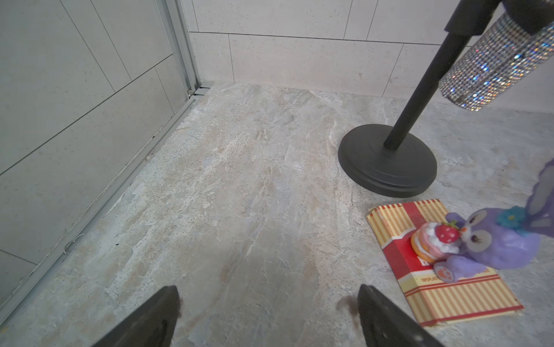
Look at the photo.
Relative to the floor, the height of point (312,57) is 45 millimeters.
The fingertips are 69 millimeters off the floor.
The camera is 173 millimeters above the floor.
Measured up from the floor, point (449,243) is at 31 millimeters.
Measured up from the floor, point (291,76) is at 15 millimeters.
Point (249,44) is 59 millimeters above the floor.
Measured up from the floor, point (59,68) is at 98 millimeters.
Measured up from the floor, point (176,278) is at 0 millimeters.
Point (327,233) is 0 millimeters above the floor.
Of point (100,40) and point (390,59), point (390,59) is lower.
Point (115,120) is 31 millimeters above the floor.
